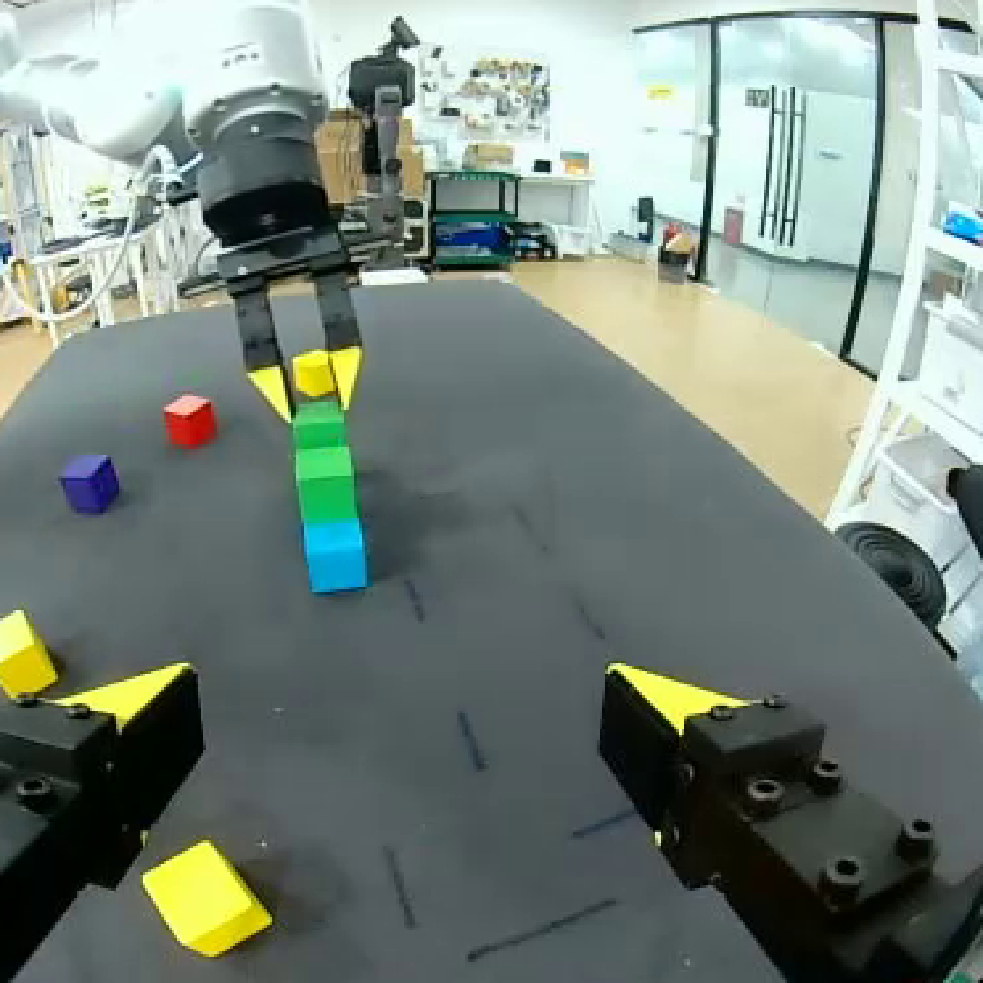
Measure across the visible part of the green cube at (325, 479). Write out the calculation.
Physical size ≈ 4.0 cm
Opposite edges: (322, 447), (329, 520)
Size in the image = √((329 − 322)² + (520 − 447)²) = 73 px
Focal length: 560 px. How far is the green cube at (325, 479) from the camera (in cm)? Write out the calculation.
Depth = focal length × physical size ÷ size in the image = 560 × 4.0 ÷ 73 = 30.7 cm
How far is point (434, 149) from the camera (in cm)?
406.4
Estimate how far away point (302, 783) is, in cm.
20.1
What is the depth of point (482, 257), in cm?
408.0
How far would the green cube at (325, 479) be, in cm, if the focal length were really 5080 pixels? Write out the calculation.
Depth = focal length × physical size ÷ size in the image = 5080 × 4.0 ÷ 73 = 278.4 cm
